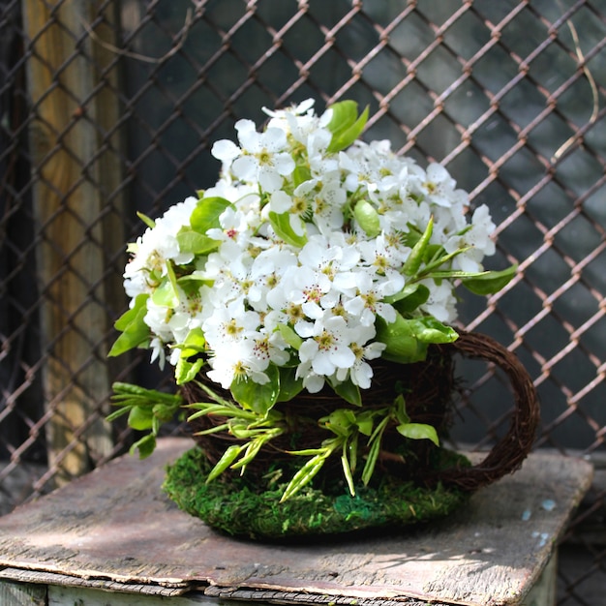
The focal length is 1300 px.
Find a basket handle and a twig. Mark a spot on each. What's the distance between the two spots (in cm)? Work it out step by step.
Basket handle: at (519, 417), depth ~ 85.5 cm
Twig: at (591, 86), depth ~ 106.9 cm
Difference across the image ~ 27.0 cm
Depth difference = 106.9 - 85.5 = 21.4 cm
Distance = sqrt(difference across the image**2 + depth difference**2) = sqrt(27.0**2 + 21.4**2) = 34.5 cm
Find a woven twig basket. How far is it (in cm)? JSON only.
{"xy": [421, 409], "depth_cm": 85.3}
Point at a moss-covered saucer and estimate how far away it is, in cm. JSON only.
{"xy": [309, 504], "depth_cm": 82.9}
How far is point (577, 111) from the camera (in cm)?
107.7
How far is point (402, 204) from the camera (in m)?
0.840
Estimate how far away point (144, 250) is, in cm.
83.4
